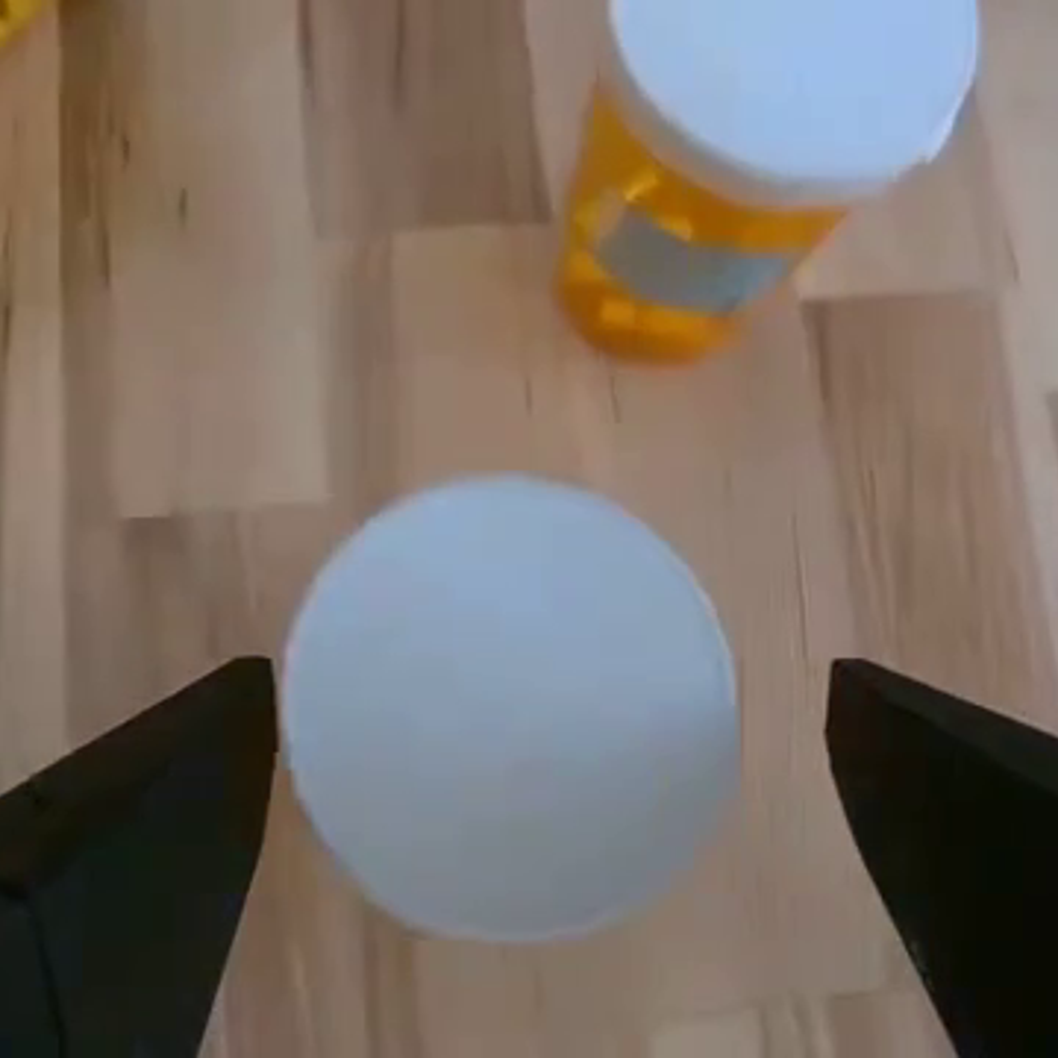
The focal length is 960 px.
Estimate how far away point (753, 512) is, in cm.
16.6
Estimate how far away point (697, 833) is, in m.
0.090
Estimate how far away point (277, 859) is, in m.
0.150
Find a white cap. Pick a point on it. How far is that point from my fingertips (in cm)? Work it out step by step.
Where the fingertips would meet: pixel (570, 695), depth ≈ 10.9 cm
White cap: pixel (789, 98), depth ≈ 10.7 cm
Ahead = object depth - fingertip depth = 10.7 - 10.9 = -0.2 cm
Right of the fingertips ≈ 2.5 cm
Down from the fingertips ≈ -6.7 cm
Straight-line distance = √(ahead² + right² + down²) = √((-0.2)² + 2.5² + (-6.7)²) = 7.2 cm
